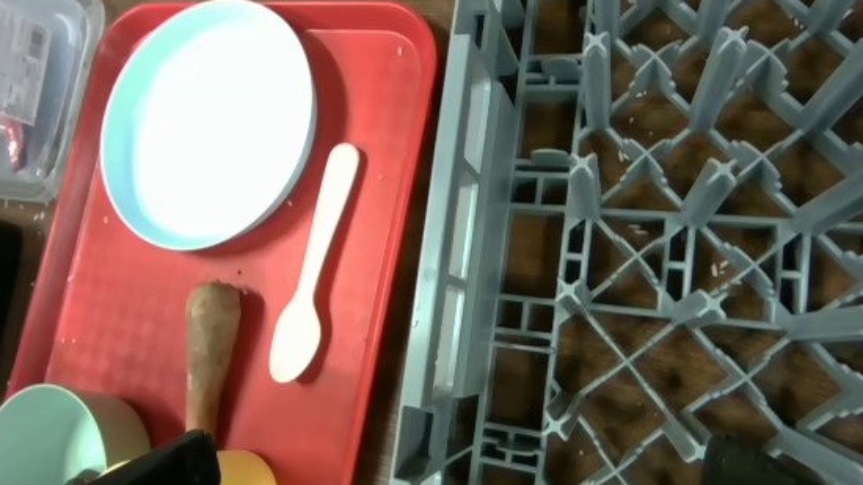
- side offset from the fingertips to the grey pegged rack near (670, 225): 10.9 centimetres to the right
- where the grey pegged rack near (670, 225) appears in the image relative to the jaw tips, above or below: above
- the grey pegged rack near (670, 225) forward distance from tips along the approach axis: 18.1 centimetres
